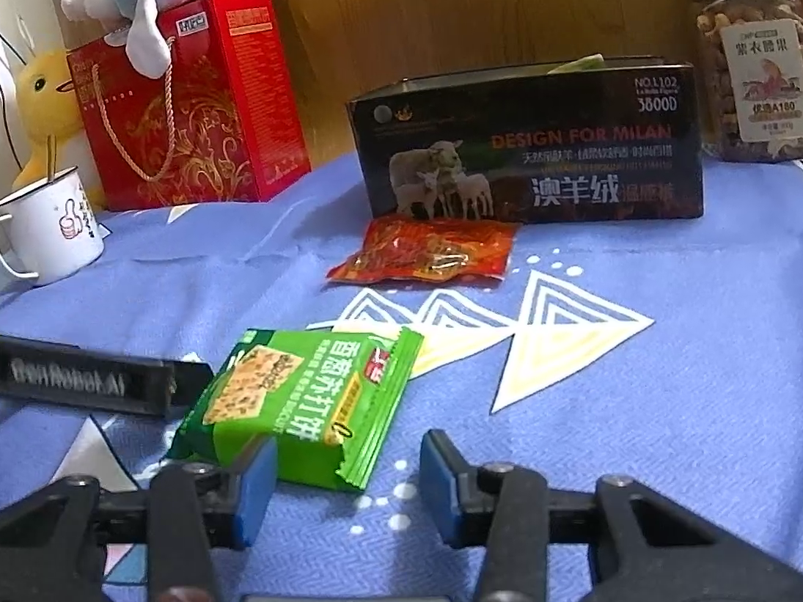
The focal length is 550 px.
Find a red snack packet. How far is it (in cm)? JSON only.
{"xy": [427, 256], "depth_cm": 26.7}
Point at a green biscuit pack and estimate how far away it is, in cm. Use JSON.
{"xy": [300, 394], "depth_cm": 17.8}
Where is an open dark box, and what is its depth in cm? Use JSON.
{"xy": [528, 166], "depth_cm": 28.0}
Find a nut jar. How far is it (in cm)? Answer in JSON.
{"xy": [756, 64], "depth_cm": 27.5}
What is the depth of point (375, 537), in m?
0.14
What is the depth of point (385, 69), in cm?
49.4
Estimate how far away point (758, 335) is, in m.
0.16
